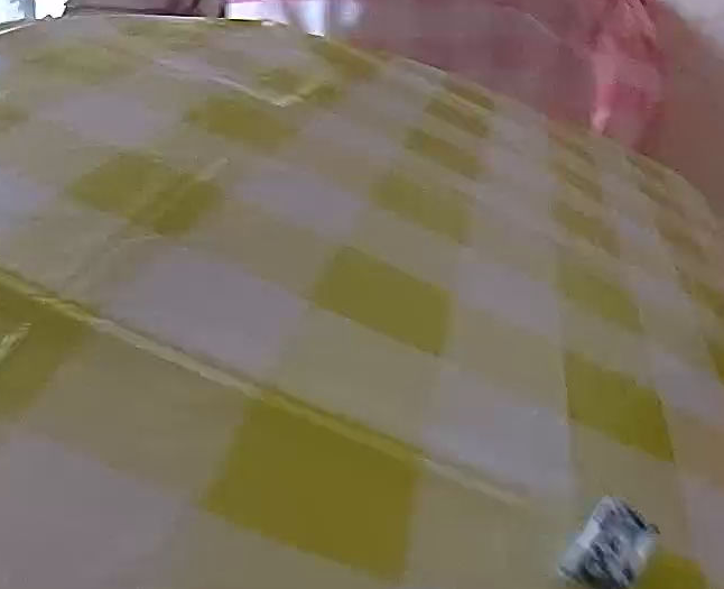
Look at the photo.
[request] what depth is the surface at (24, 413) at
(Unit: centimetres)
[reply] 17.3 cm
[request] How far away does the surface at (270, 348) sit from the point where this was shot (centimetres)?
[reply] 23.4 cm
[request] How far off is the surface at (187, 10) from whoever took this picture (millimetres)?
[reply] 2671 mm
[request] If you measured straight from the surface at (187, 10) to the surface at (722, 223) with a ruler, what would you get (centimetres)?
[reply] 252.6 cm
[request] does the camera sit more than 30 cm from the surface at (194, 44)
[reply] Yes
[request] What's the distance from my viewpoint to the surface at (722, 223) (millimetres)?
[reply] 728 mm
